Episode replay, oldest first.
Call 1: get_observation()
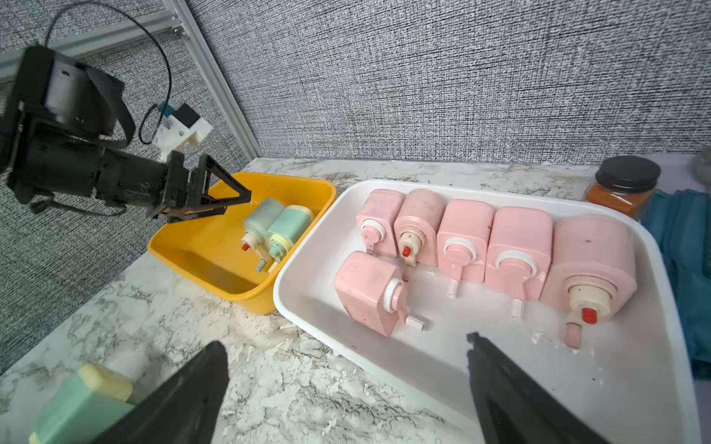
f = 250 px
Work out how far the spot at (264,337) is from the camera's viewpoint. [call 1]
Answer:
36.2 centimetres or so.
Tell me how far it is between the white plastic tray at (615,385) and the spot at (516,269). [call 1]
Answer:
Around 11.2 centimetres, point to point.
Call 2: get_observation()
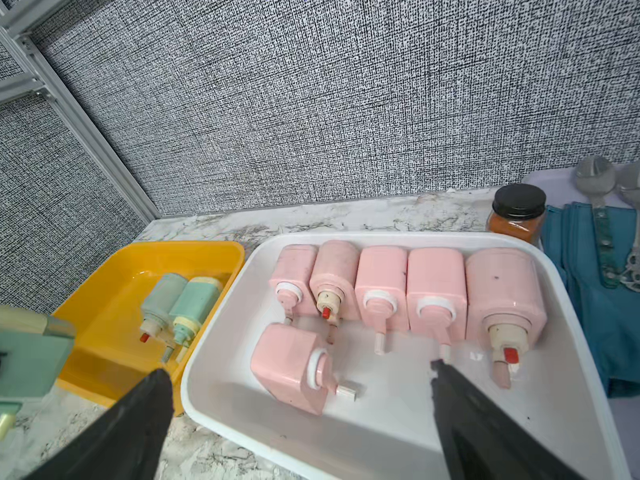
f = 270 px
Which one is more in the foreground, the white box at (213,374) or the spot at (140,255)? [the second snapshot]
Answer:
The white box at (213,374) is nearer the lens.
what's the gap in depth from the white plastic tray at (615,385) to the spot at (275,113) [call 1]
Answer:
56.4 centimetres behind.
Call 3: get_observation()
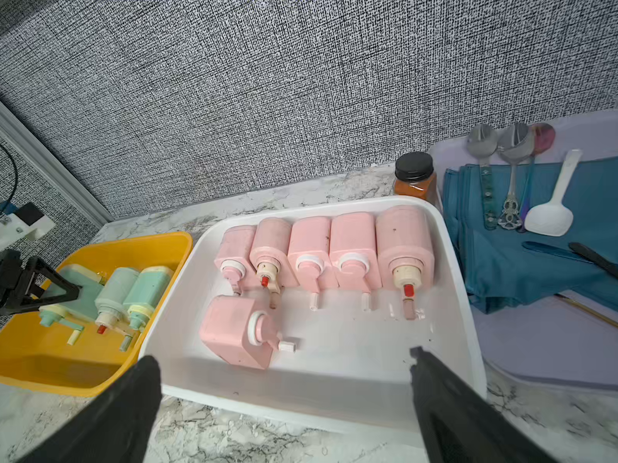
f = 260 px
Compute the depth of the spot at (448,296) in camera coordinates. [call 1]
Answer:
The camera is 31.0 centimetres from the spot at (448,296).
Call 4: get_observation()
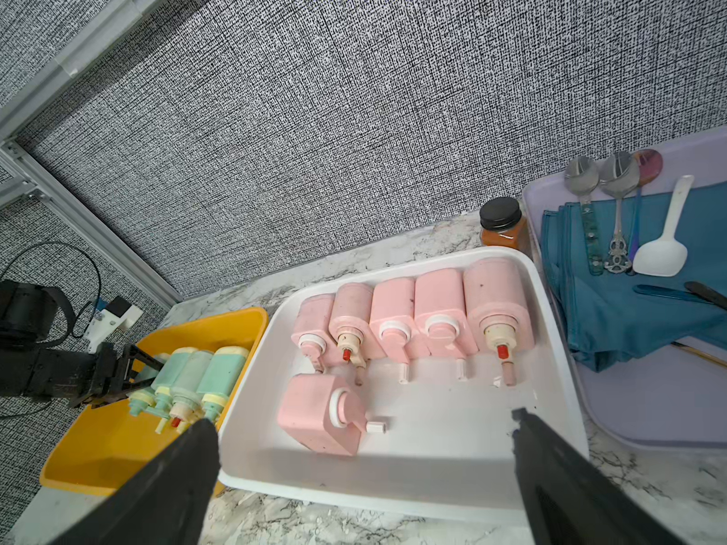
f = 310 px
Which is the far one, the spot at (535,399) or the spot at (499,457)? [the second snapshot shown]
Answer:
That would be the spot at (535,399).
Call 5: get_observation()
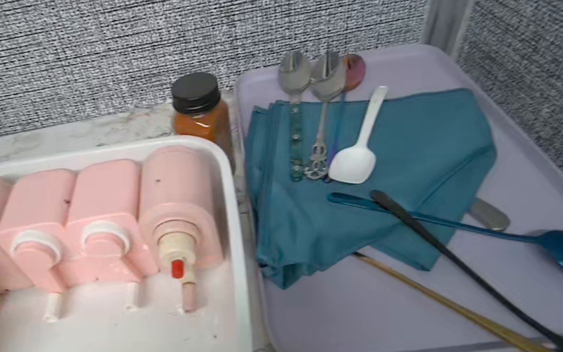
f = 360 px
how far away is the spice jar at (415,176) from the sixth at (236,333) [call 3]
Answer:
That's roughly 27.2 centimetres.
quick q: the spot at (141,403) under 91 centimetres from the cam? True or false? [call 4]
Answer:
true
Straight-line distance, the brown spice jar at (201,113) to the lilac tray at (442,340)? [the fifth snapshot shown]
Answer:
That's roughly 24.2 centimetres.
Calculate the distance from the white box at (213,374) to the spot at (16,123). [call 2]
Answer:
I get 73.3 centimetres.
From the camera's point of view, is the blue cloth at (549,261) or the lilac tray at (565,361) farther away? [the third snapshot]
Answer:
My answer is the blue cloth.
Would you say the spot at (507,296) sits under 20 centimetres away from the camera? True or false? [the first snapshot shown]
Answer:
false
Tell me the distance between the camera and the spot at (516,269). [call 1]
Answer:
It's about 25.3 centimetres away.
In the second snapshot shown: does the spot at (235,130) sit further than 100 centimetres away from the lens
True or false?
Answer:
false
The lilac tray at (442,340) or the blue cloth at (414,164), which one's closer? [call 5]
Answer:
The lilac tray is in front.
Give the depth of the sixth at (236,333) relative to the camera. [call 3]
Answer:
27.8 centimetres or so.
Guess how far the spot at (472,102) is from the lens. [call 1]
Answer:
It's 48.5 centimetres away.
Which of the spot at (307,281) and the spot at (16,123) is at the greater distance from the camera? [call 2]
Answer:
The spot at (16,123) sits farther back.
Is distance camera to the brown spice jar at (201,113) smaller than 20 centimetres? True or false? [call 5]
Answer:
false
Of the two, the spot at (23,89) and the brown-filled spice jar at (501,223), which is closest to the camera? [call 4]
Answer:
The brown-filled spice jar at (501,223), by the look of it.
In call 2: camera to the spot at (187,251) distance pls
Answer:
It's roughly 49.9 centimetres from the lens.
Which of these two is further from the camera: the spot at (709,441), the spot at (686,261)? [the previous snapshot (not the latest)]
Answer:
That's the spot at (686,261).
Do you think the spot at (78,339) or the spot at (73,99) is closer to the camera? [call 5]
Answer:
The spot at (78,339) is nearer.
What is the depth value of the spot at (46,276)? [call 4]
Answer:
It's roughly 69.6 centimetres from the lens.
